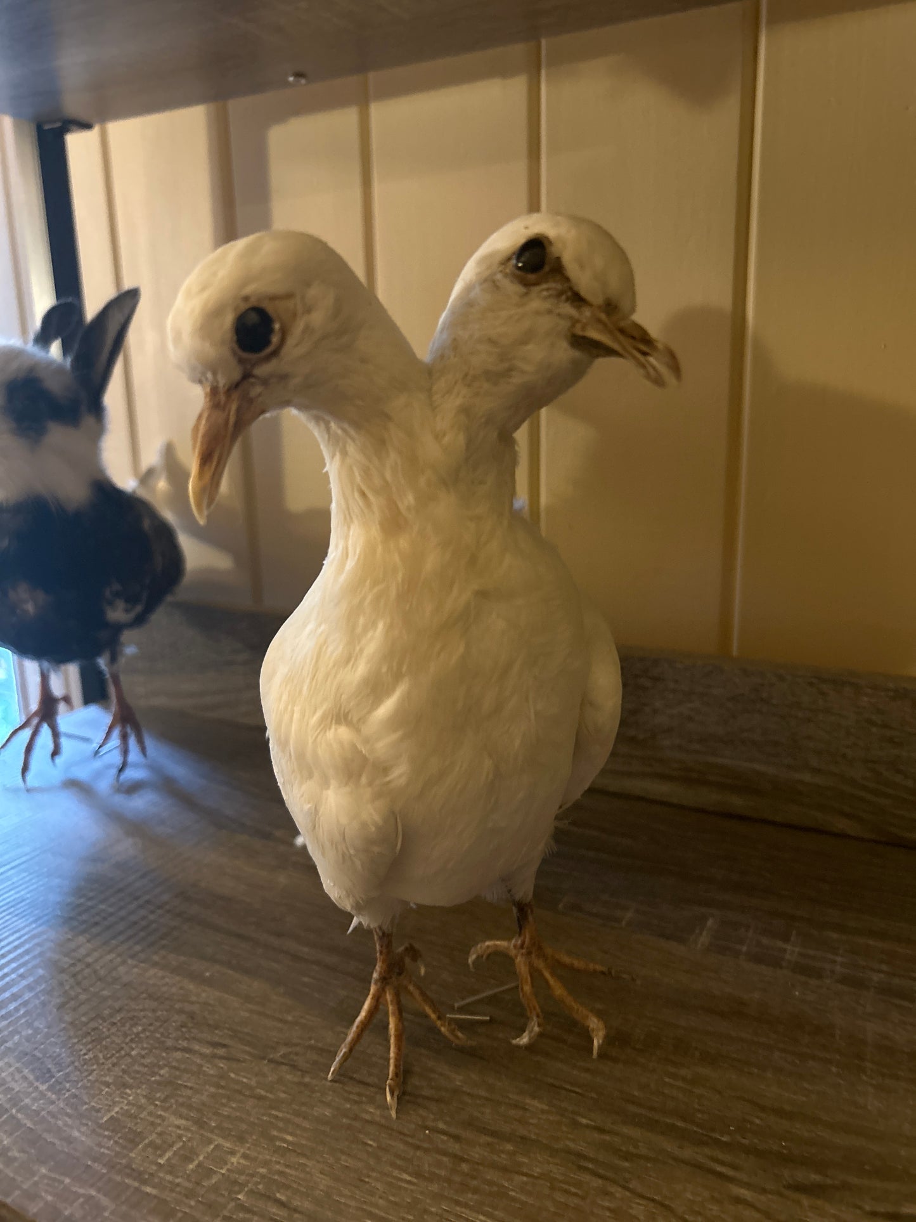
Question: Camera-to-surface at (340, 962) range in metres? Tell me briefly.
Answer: The surface at (340, 962) is at a depth of 0.371 meters.

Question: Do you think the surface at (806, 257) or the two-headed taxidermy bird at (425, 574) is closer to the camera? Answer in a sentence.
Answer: In the depth comparison of the surface at (806, 257) and the two-headed taxidermy bird at (425, 574), the closer one is the two-headed taxidermy bird at (425, 574).

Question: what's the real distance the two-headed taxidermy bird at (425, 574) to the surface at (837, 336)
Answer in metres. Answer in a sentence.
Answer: The actual distance between the two-headed taxidermy bird at (425, 574) and the surface at (837, 336) is close to 0.194 meters.

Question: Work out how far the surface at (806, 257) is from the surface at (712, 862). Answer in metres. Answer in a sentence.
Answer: Measured point to point, the surface at (806, 257) and the surface at (712, 862) are 0.218 meters apart.

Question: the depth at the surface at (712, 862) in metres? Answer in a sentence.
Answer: In this image, the depth of the surface at (712, 862) is roughly 0.412 meters.

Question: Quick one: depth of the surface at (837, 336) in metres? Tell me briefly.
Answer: The surface at (837, 336) sits 0.403 meters from the camera.

